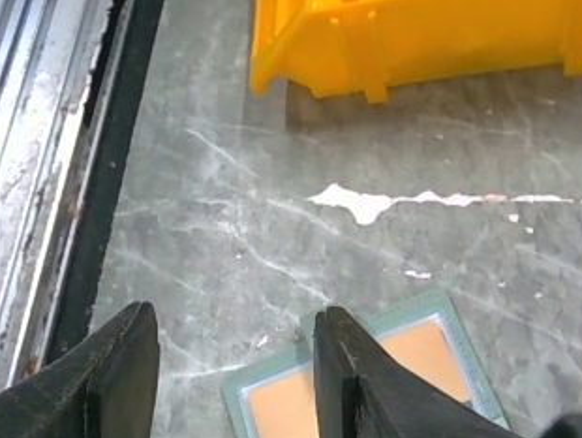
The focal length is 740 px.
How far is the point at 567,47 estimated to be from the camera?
12.56 inches

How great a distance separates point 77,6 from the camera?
444 millimetres

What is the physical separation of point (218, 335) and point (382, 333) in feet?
0.247

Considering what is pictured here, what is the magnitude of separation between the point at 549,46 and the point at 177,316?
206 millimetres

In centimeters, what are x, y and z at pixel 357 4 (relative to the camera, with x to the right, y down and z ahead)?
(2.6, -8.3, 28.9)

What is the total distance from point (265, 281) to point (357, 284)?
0.140ft

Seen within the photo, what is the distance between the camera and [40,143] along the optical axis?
40.8cm

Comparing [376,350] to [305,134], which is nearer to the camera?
[376,350]

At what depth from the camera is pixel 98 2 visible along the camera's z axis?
0.440 metres

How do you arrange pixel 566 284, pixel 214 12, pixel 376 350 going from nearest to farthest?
pixel 376 350, pixel 566 284, pixel 214 12

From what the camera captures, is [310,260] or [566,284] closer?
[566,284]

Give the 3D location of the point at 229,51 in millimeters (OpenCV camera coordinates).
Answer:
(-33, -90, 399)

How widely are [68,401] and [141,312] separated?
46 millimetres

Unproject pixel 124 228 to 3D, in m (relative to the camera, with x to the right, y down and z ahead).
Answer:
(-0.084, 0.005, 0.371)

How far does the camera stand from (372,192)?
344 millimetres

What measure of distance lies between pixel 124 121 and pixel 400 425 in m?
0.346

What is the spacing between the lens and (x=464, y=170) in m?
0.336

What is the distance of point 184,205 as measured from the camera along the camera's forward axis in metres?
0.367

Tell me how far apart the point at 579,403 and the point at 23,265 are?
0.890 feet

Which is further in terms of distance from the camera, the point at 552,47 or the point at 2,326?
the point at 2,326

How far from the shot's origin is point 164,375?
334mm

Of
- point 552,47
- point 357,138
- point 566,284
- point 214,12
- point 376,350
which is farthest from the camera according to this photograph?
point 214,12

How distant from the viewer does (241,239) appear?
13.85 inches
